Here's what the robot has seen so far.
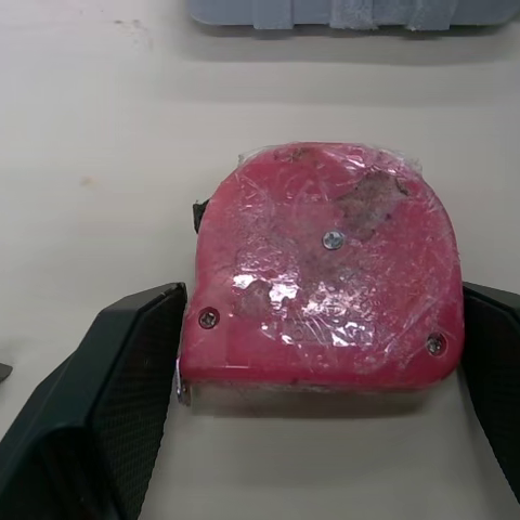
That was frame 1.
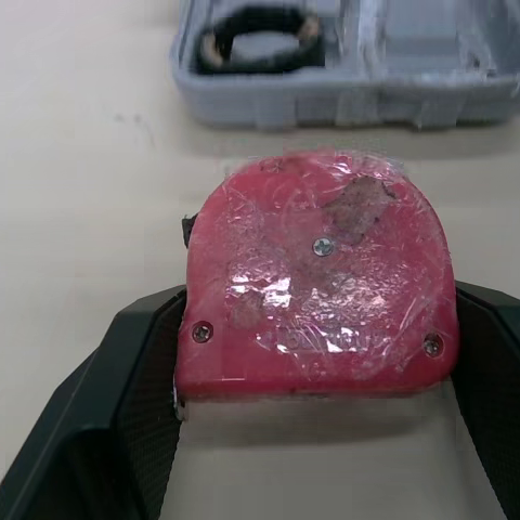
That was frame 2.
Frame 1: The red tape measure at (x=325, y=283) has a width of 54 mm.
